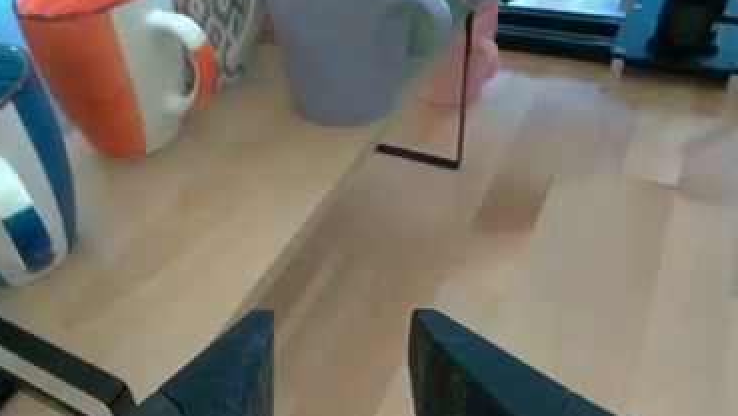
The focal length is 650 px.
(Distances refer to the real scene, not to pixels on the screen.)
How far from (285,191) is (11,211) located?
15.1cm

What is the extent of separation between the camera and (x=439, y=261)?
528 mm

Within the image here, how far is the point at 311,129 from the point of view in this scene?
1.347 feet

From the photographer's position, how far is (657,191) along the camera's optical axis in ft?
1.909

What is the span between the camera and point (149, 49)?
0.346 meters

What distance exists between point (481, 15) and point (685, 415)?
1.247 feet

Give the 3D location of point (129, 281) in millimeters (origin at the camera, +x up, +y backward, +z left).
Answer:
(-37, -316, 123)

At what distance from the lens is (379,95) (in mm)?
403

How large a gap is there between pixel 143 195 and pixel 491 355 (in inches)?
12.54

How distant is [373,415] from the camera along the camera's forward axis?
42.5cm

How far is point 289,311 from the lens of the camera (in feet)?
1.617

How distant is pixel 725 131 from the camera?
2.103 feet

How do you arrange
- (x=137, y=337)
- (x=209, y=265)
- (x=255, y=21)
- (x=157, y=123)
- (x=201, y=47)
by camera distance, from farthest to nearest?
(x=255, y=21) → (x=157, y=123) → (x=201, y=47) → (x=209, y=265) → (x=137, y=337)

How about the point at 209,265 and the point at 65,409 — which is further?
the point at 209,265

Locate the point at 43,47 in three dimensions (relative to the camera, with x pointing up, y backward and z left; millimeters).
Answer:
(87, -330, 176)

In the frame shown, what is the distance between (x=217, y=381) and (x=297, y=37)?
0.306m

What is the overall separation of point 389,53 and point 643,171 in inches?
12.54

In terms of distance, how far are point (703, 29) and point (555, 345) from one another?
1.348 ft

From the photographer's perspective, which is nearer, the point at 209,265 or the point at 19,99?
the point at 19,99

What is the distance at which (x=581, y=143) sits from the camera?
638mm

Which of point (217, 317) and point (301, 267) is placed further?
point (301, 267)

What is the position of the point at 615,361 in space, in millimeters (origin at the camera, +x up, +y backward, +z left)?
(-102, -454, -161)

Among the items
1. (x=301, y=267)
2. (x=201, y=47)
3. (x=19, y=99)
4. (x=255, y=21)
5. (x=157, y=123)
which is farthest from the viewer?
(x=301, y=267)
